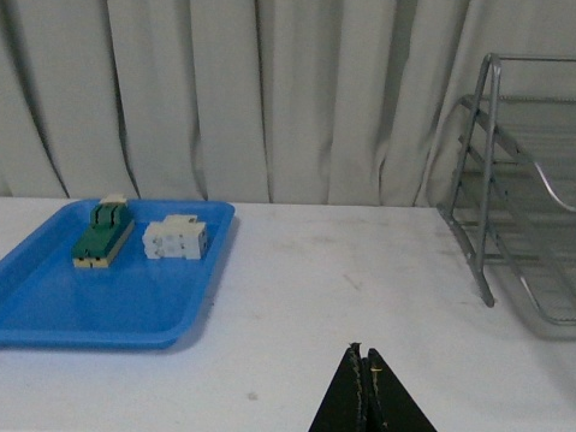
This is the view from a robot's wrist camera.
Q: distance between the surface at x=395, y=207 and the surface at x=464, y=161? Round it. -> Straight line: 14 centimeters.
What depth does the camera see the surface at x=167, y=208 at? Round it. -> 75 centimeters.
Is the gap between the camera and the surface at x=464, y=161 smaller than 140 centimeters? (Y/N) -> Y
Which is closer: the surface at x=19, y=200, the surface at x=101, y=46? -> The surface at x=101, y=46.
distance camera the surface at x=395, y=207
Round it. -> 79 centimeters.
